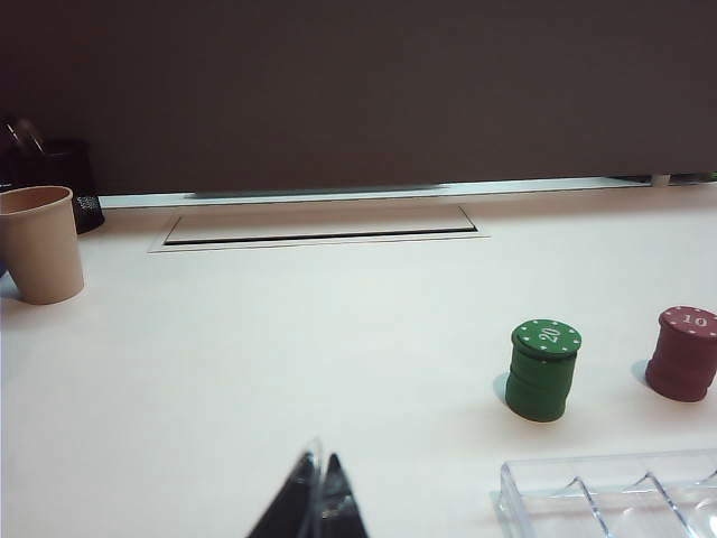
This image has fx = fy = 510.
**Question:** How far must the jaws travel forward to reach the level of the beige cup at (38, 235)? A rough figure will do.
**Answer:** about 33 centimetres

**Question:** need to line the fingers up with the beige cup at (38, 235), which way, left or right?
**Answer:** left

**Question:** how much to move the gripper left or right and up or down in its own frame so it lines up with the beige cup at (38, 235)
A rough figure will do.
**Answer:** left 28 centimetres / down 11 centimetres

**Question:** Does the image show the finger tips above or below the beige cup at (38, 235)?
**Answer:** below

